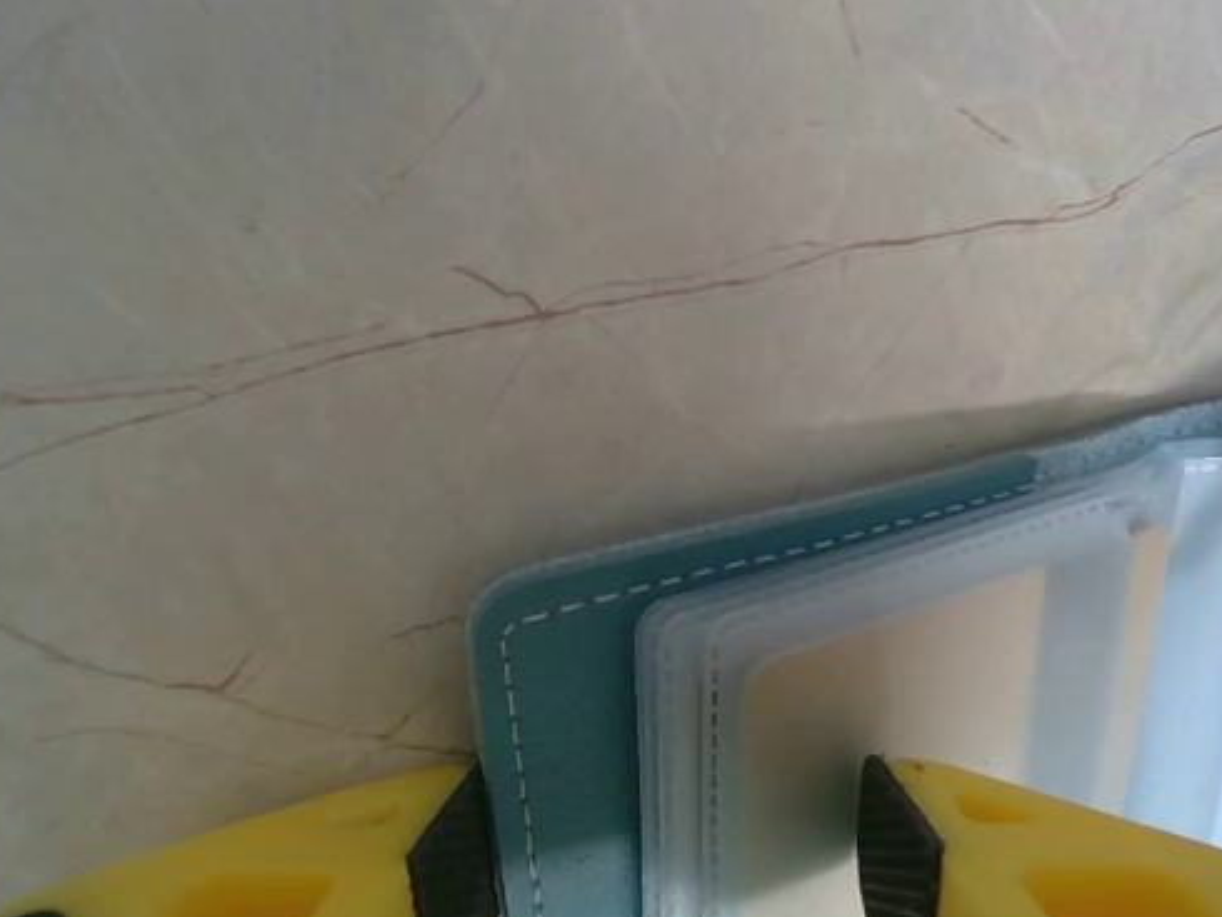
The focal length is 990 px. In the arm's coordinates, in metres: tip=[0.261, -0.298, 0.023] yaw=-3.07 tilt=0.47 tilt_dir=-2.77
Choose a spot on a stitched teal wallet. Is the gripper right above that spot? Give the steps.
Stitched teal wallet: at (573, 688)
Going straight down, the gripper lands at: (678, 809)
Error right in the picture ≈ -0.011 m
Error up in the picture ≈ 0.017 m
Picture right, in the arm's axes = (cos(yaw), sin(yaw)) = (cos(-3.07), sin(-3.07)) = (-0.997, -0.072)
Picture up, in the arm's axes = (-sin(yaw), cos(yaw)) = (0.072, -0.997)
Move = error right · picture right + error up · picture up = -0.011 · (-0.997, -0.072) + 0.017 · (0.072, -0.997) = (0.012, -0.016) m
New position = tip + move = (0.261, -0.298) + (0.012, -0.016) = (0.273, -0.314) m
Length of the move = √(0.012² + (-0.016)²) = 0.02000 m
Lined up (within 0.02 m)? 0.02000 ≥ 0.02, so no
